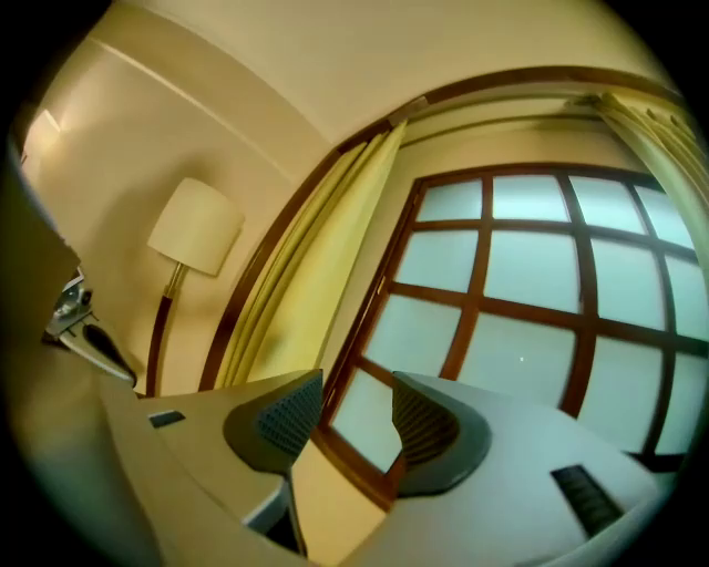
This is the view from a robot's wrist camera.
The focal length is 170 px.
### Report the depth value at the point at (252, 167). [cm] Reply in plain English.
101.1cm, roughly.

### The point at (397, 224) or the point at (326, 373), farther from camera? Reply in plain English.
The point at (397, 224) is more distant.

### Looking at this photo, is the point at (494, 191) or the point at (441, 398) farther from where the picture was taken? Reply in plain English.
The point at (494, 191) is further away.

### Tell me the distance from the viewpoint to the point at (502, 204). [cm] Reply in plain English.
I'd say 38.5cm.

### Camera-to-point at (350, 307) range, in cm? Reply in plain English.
Its depth is about 58.8cm.

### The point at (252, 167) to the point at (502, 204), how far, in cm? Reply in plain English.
Around 154.5cm, point to point.

